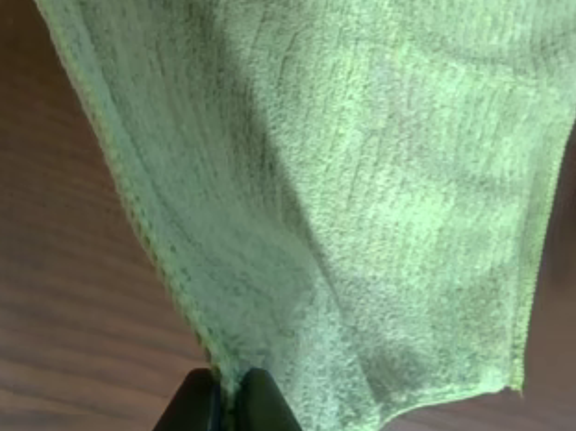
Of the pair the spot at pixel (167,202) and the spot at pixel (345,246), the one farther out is the spot at pixel (345,246).
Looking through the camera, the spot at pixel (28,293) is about 0.187 m away.
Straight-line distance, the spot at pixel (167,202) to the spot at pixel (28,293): 0.056 m.
